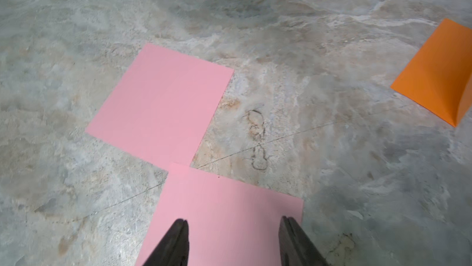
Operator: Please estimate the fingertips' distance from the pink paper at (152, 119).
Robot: Something like 5.9 in.
